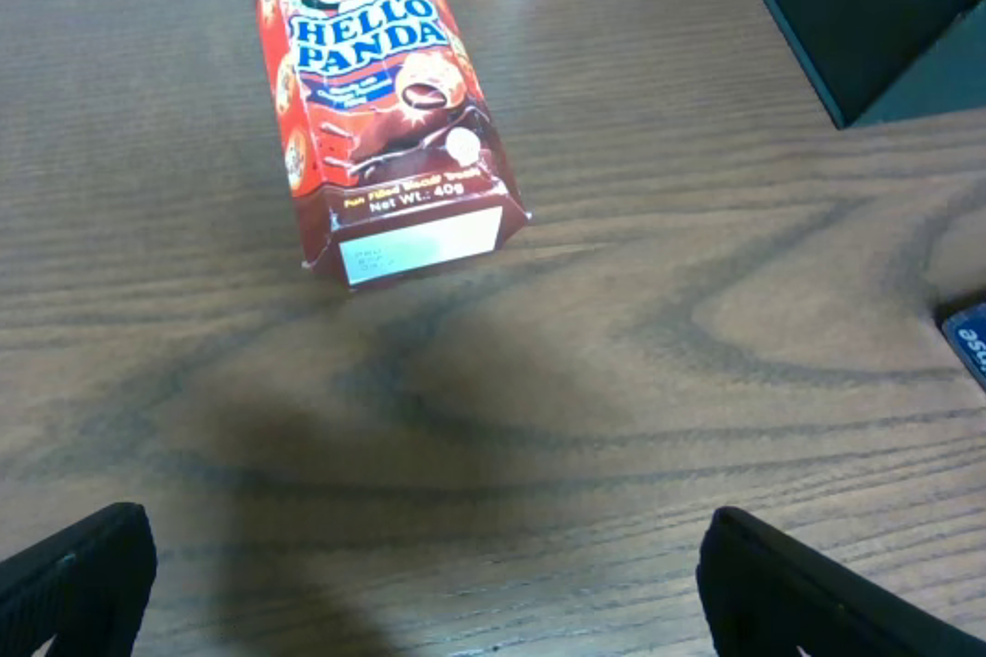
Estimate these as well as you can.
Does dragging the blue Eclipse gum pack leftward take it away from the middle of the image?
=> no
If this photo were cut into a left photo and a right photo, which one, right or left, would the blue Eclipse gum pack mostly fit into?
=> right
